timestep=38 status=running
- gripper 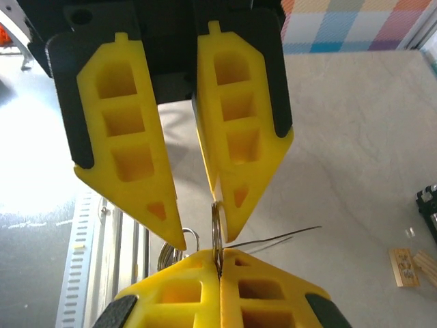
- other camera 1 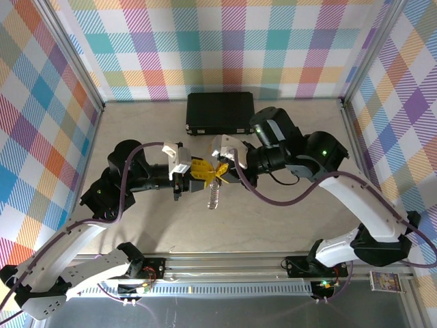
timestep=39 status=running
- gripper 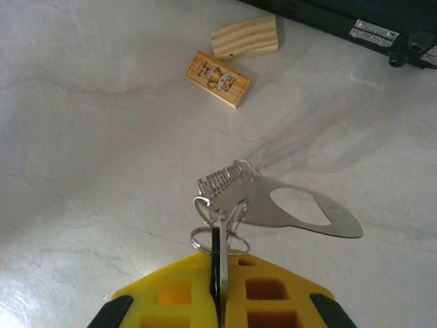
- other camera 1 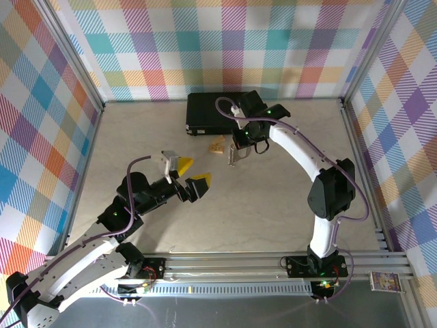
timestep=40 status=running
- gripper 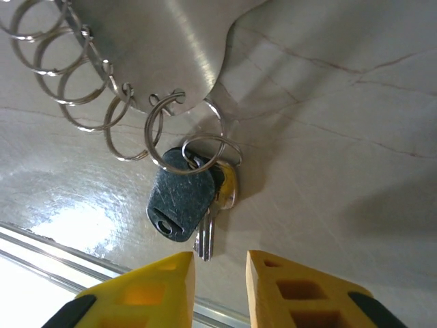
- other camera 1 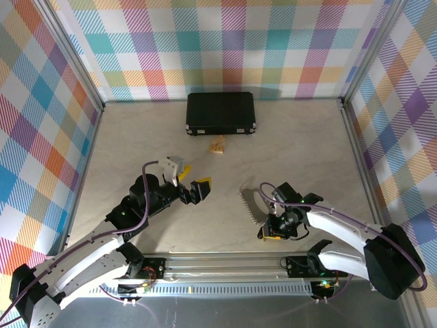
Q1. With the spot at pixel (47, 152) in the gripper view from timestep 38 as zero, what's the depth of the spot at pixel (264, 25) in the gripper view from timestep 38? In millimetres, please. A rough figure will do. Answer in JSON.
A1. {"estimate_mm": -456}

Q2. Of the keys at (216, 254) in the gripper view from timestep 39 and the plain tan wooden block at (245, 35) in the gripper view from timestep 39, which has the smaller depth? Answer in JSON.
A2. {"estimate": "keys"}

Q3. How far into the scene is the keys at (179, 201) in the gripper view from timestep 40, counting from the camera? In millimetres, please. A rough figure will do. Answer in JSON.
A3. {"estimate_mm": 95}

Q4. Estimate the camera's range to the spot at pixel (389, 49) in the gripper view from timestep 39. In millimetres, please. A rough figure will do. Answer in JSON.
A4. {"estimate_mm": 216}

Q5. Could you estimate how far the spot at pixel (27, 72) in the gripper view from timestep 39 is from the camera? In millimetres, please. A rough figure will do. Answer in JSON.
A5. {"estimate_mm": 312}

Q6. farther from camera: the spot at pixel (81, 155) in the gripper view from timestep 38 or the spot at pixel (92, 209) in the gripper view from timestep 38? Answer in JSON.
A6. {"estimate": "spot at pixel (92, 209) in the gripper view from timestep 38"}

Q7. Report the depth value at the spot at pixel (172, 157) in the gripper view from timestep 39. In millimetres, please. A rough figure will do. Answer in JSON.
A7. {"estimate_mm": 277}

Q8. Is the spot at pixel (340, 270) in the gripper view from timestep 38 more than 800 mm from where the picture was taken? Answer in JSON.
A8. {"estimate": false}

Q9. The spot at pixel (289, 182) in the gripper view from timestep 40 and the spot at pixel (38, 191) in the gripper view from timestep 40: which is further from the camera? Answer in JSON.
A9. {"estimate": "spot at pixel (38, 191) in the gripper view from timestep 40"}

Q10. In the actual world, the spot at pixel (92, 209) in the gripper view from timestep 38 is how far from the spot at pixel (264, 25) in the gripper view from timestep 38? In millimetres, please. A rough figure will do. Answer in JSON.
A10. {"estimate_mm": 486}

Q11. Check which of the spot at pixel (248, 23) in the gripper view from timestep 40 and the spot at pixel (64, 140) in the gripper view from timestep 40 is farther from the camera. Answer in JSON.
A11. {"estimate": "spot at pixel (64, 140) in the gripper view from timestep 40"}

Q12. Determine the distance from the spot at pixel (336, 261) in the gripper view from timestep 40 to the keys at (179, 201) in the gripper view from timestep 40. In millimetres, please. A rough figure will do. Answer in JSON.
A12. {"estimate_mm": 56}

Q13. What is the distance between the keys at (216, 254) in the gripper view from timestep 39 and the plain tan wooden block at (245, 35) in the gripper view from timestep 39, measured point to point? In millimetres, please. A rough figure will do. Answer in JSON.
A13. {"estimate_mm": 226}

